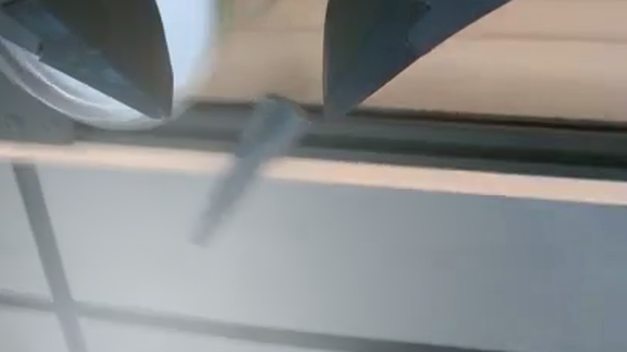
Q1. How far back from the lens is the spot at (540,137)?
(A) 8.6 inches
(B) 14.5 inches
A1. A

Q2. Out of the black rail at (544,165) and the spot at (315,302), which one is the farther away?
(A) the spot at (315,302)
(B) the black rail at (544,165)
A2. A

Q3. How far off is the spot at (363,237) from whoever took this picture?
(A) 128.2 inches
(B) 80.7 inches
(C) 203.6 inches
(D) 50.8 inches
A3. D

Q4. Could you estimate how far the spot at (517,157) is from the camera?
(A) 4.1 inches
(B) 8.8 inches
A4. B

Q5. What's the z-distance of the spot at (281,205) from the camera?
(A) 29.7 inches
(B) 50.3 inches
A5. B

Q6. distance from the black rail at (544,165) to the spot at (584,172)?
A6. 0.7 inches.

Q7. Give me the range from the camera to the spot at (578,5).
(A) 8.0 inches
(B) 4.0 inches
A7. A

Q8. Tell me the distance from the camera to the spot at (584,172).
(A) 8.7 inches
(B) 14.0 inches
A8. A

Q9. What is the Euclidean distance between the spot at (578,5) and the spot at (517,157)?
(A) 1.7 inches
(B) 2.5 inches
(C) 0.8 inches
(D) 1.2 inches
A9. B

